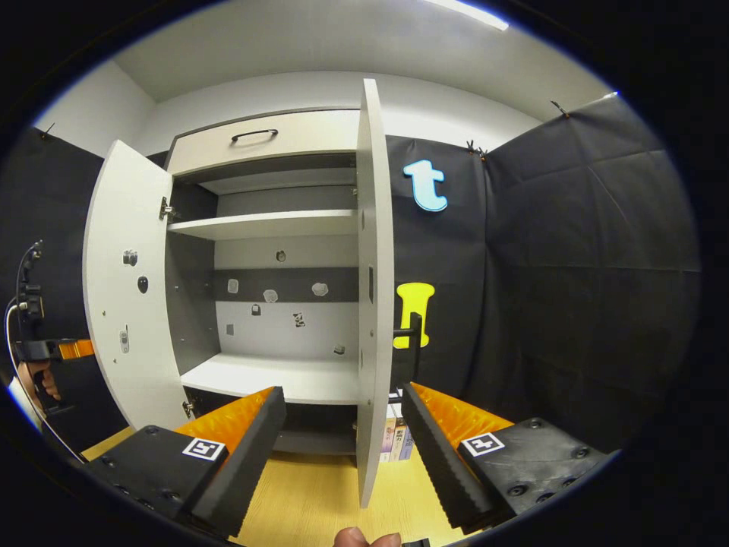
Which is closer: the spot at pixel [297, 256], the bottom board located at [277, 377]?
the bottom board located at [277, 377]

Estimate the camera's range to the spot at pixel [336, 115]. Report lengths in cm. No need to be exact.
roughly 42 centimetres

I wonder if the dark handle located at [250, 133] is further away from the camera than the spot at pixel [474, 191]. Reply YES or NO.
NO

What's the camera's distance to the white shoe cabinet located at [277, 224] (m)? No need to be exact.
roughly 0.47 metres

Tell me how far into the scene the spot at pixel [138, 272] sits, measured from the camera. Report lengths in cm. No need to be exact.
roughly 30 centimetres

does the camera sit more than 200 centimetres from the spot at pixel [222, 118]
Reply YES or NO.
NO

